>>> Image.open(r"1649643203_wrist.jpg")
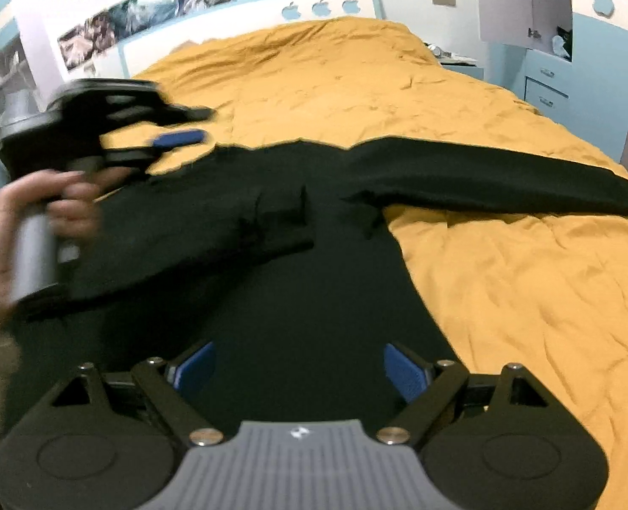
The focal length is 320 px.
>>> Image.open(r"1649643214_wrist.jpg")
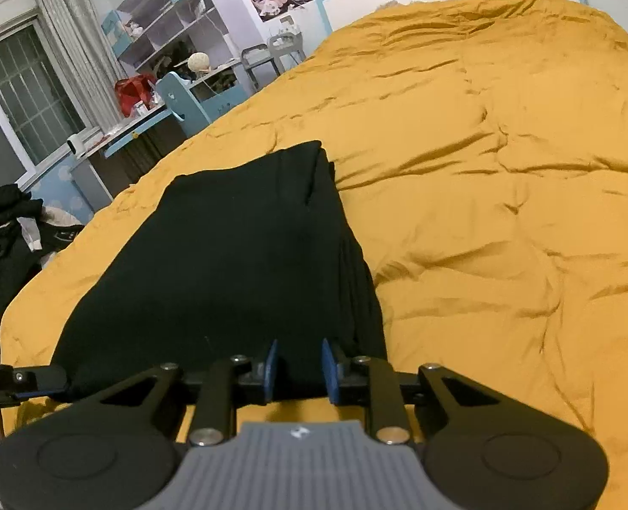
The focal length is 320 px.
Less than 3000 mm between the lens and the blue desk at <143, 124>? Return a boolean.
true
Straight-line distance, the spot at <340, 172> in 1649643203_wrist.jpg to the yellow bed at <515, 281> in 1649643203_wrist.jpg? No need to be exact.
260 mm
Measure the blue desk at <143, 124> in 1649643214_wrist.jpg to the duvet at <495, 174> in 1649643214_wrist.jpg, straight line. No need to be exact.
2173 mm
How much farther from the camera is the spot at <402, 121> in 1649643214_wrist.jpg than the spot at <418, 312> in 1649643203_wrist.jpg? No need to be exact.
205 mm
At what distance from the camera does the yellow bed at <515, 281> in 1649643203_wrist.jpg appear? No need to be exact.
235 mm
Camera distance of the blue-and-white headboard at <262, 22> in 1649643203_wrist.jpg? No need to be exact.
1386 mm
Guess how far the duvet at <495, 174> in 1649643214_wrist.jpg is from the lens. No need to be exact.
254 mm
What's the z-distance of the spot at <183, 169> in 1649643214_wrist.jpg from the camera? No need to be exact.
612 mm
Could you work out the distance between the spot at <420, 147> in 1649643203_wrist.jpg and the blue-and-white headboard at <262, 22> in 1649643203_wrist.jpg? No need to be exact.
1554 mm
